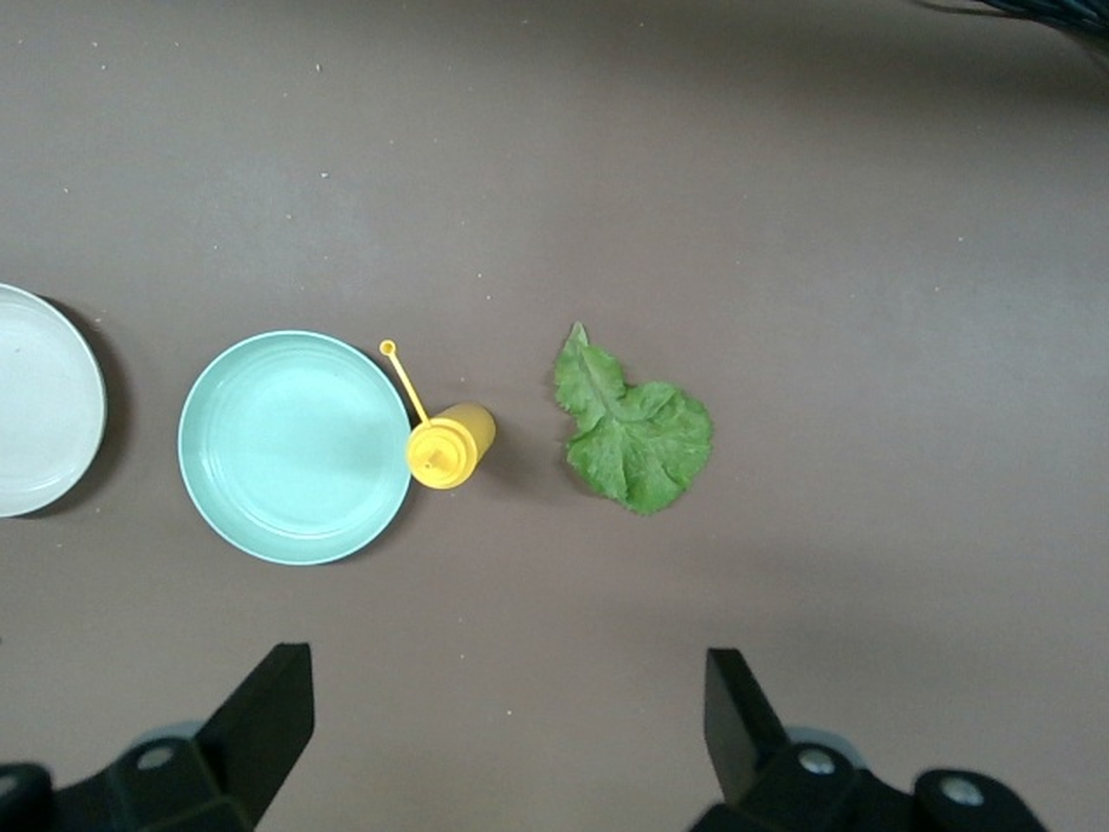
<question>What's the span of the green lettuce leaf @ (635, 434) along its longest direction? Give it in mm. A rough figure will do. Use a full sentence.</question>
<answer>Physically, the green lettuce leaf @ (635, 434) is about 144 millimetres in length.</answer>
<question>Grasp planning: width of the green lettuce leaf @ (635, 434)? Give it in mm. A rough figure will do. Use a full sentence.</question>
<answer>The width of the green lettuce leaf @ (635, 434) is 99 millimetres.</answer>
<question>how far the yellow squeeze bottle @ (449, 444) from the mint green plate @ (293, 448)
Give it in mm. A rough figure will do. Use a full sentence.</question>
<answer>The direct distance between the yellow squeeze bottle @ (449, 444) and the mint green plate @ (293, 448) works out to 215 millimetres.</answer>
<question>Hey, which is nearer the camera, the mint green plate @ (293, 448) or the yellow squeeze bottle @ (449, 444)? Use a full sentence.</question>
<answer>Looking at the mint green plate @ (293, 448) and the yellow squeeze bottle @ (449, 444), what sits nearer the lens is the yellow squeeze bottle.</answer>
